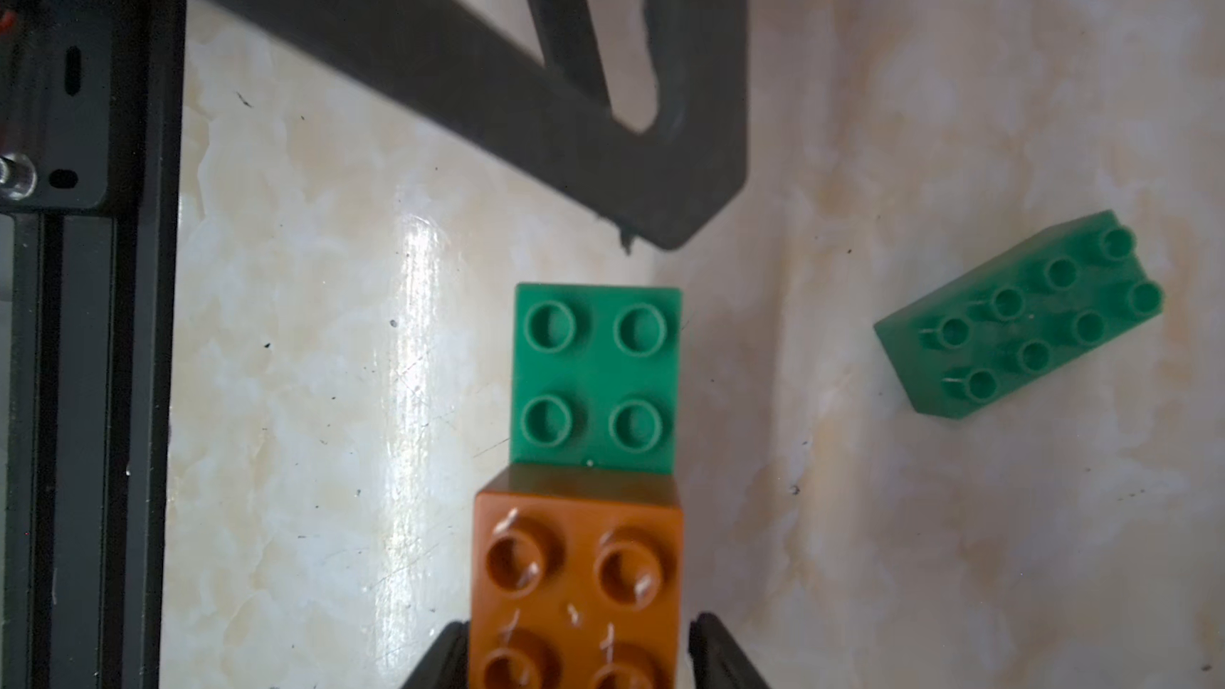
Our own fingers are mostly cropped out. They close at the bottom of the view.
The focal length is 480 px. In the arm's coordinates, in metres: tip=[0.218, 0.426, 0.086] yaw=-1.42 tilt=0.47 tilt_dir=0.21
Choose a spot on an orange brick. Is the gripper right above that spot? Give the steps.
Orange brick: at (576, 556)
Going straight down, the gripper lands at: (586, 652)
Error right in the image ≈ 0.000 m
Error up in the image ≈ 0.025 m
Image right, in the arm's axes = (cos(yaw), sin(yaw)) = (cos(-1.42), sin(-1.42)) = (0.150, -0.989)
Image up, in the arm's axes = (-sin(yaw), cos(yaw)) = (0.989, 0.150)
Move = error right * image right + error up * image up = 0.000 * (0.150, -0.989) + 0.025 * (0.989, 0.150) = (0.025, 0.004) m
Target = tip + move = (0.218, 0.426) + (0.025, 0.004) = (0.243, 0.430) m
Distance to move = sqrt(0.025^2 + 0.004^2) = 0.025 m
Lined up (within 0.02 m)? 0.025 >= 0.02, so no
